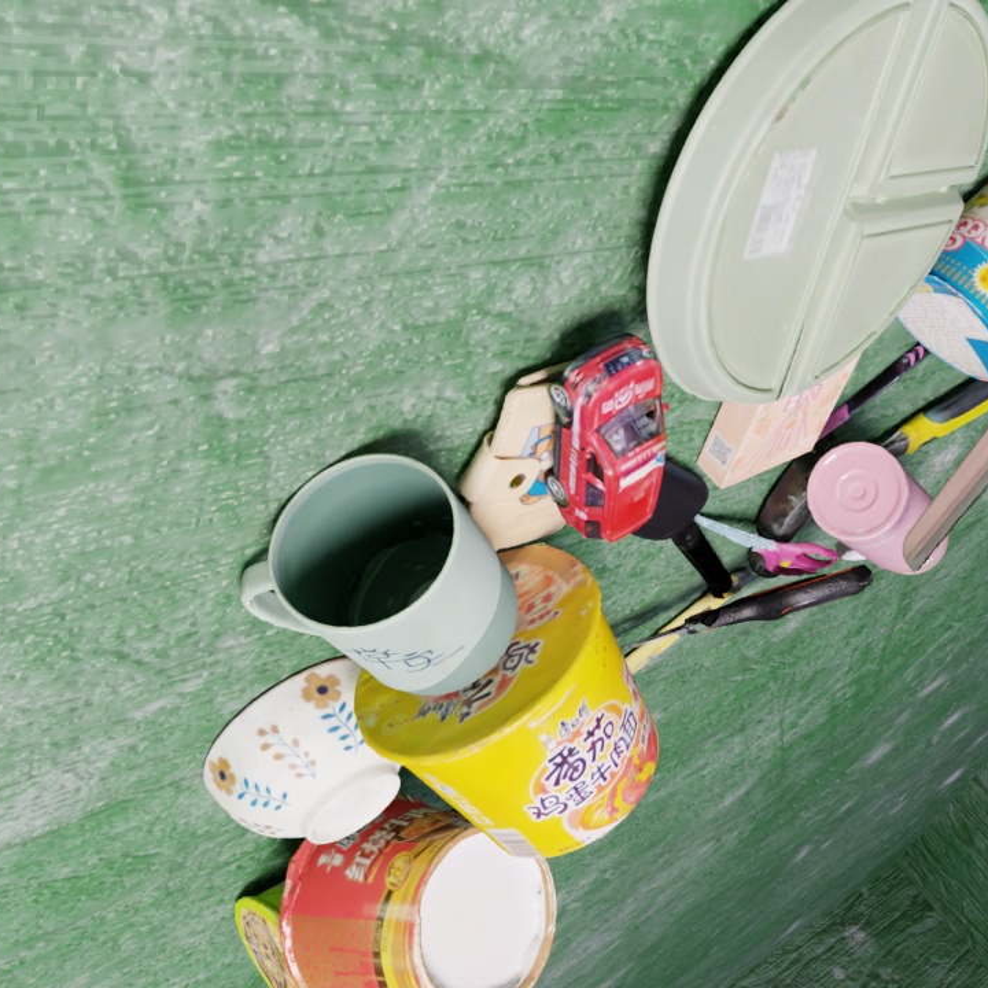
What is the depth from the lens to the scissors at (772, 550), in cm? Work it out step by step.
Edge pixels: (695, 521), (838, 557)
Real span parallel to the image plane ≈ 10.3 cm
Span in pixels = √((838 − 695)² + (557 − 521)²) = 147 px
Focal length ≈ 1260 px
Distance from the camera = focal length × real span ÷ span in pixels = 1260 × 10.3 ÷ 147 = 88.3 cm
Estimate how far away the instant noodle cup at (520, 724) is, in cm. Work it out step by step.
Edge pixels: (500, 557), (657, 742)
Real span parallel to the image plane ≈ 12.6 cm
Span in pixels = √((657 − 500)² + (742 − 557)²) = 243 px
Distance from the camera = focal length × real span ÷ span in pixels = 1260 × 12.6 ÷ 243 = 65.3 cm
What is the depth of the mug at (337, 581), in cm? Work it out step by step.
Edge pixels: (283, 510), (515, 632)
Real span parallel to the image plane ≈ 11.9 cm
Span in pixels = √((515 − 283)² + (632 − 510)²) = 262 px
Distance from the camera = focal length × real span ÷ span in pixels = 1260 × 11.9 ÷ 262 = 57.2 cm
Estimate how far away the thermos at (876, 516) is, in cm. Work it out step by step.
Edge pixels: (869, 442), (869, 561)
Real span parallel to the image plane ≈ 8.4 cm
Span in pixels = 561 − 442 = 119 px
Distance from the camera = focal length × real span ÷ span in pixels = 1260 × 8.4 ÷ 119 = 88.9 cm
